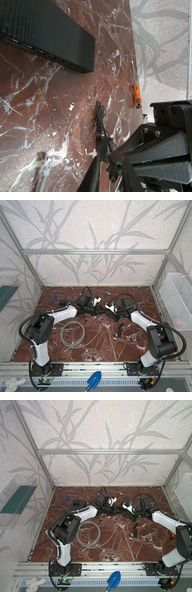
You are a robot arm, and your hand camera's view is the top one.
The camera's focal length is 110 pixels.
TCP-closest the plug located at (112, 171) or the orange screwdriver located at (137, 97): The plug.
the switch located at (45, 34) L/R: Left.
the switch located at (45, 34) depth value: 14 cm.
